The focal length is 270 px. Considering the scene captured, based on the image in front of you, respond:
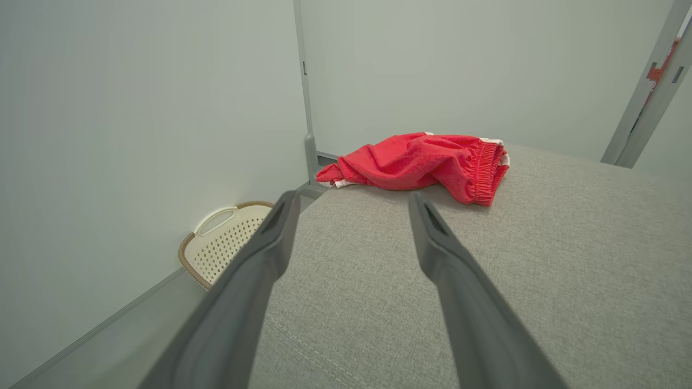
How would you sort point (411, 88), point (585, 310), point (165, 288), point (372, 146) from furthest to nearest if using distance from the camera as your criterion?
point (411, 88), point (165, 288), point (372, 146), point (585, 310)

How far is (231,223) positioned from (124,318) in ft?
0.966

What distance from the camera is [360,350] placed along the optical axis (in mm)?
211

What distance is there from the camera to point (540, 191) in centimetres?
34.3

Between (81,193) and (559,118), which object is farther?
(559,118)

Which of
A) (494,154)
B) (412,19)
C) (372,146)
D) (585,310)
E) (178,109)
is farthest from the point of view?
(412,19)

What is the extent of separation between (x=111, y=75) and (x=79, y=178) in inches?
6.73

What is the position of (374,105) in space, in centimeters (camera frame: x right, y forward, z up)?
(9.9, 91.7, 28.1)

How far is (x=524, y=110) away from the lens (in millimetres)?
708

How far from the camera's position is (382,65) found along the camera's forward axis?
33.02 inches

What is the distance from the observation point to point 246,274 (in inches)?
2.76

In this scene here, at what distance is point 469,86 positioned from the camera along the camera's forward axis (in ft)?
2.453

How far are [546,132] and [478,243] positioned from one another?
0.627 metres

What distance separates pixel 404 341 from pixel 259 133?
0.606m

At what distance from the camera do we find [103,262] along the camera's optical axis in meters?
0.461

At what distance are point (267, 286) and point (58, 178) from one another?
515 mm

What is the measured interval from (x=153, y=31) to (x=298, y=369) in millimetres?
546

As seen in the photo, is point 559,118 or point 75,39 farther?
point 559,118

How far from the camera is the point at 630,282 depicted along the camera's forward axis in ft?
0.736

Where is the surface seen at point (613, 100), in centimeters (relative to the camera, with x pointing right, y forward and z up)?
(64.4, 60.5, 20.6)

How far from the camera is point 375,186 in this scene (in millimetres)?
379

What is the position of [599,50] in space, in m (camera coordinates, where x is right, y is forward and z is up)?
(0.584, 0.576, 0.313)

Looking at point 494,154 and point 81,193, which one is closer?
point 494,154
